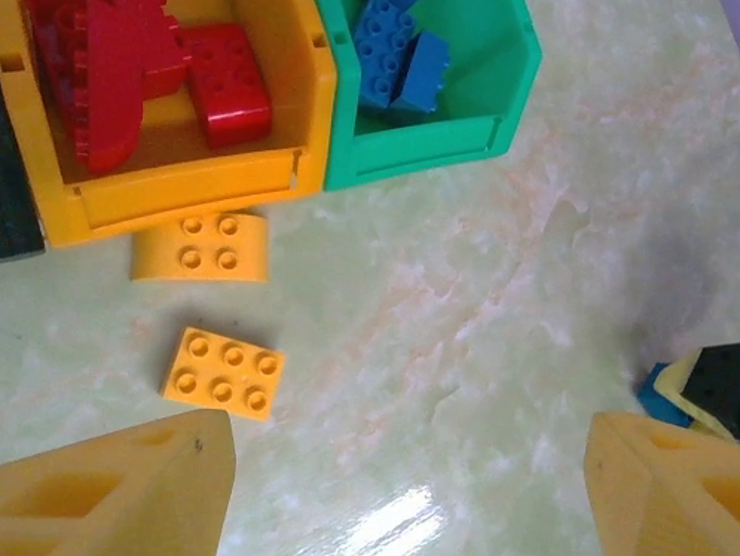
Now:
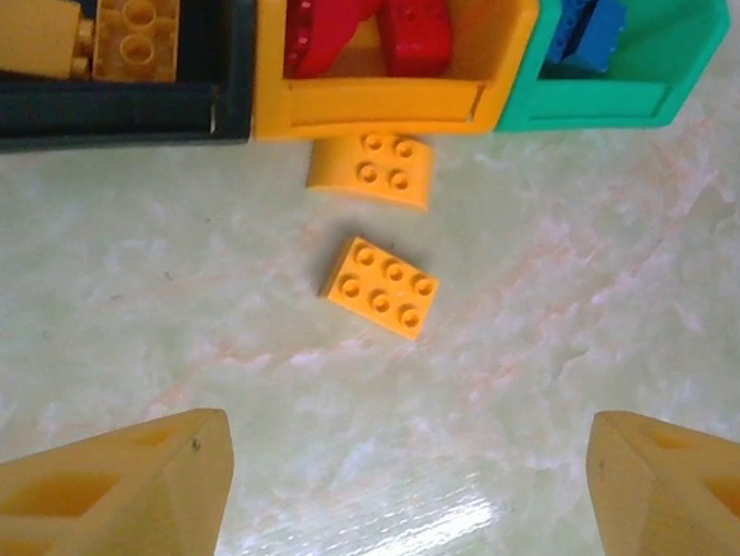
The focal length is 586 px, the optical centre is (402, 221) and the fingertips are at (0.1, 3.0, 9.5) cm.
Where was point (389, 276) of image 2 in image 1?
[228, 361]
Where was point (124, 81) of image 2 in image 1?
out of view
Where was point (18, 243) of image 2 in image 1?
out of view
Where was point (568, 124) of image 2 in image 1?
[401, 170]
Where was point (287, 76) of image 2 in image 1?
[71, 181]
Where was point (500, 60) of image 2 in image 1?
[309, 125]
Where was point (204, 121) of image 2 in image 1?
out of view
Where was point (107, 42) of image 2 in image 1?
out of view
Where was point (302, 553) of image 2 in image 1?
out of view
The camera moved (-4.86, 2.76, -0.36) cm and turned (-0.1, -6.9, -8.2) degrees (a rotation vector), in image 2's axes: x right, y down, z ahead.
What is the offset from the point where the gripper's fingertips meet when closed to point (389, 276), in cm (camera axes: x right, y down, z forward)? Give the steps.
In image 1: (228, 361)
Lens distortion: small
Corrected for the turn = (228, 361) rotated by (0.1, 6.9, 8.2) degrees = (285, 335)
Disparity in x = 285 - 389 = -104 px
Pixels from centre = 285 - 402 = -117 px
Depth = (focal length · move right - pixels from centre · move ahead) / disparity = (586 · (-4.86) - (-117) · (-0.36)) / (-104) = (-2847.96 - 42.12) / (-104) = -2890.08 / (-104) = 27.8 cm
Right of the camera = (x - centre x) · depth / focal length = (389 - 402) · 27.8 / 586 = -0.6 cm
Down from the camera = (y - centre y) · depth / focal length = (276 - 221) · 27.8 / 586 = 2.6 cm
Offset = (right, down, depth) - fingertips = (-0.6, 2.6, 27.8) - (0.1, 3.0, 9.5) = (-0.7, -0.4, 18.3) cm
Between the fingers? no
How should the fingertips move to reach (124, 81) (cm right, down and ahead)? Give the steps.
In image 1: out of view, so can't triangulate
Depth by eye ≈ 23.7 cm
Right of the camera ≈ -11.4 cm
Down from the camera ≈ -5.7 cm
Offset = (right, down, depth) - fingertips = (-11.4, -5.7, 23.7) - (0.1, 3.0, 9.5) = (-11.5, -8.7, 14.2) cm
Between the fingers? no
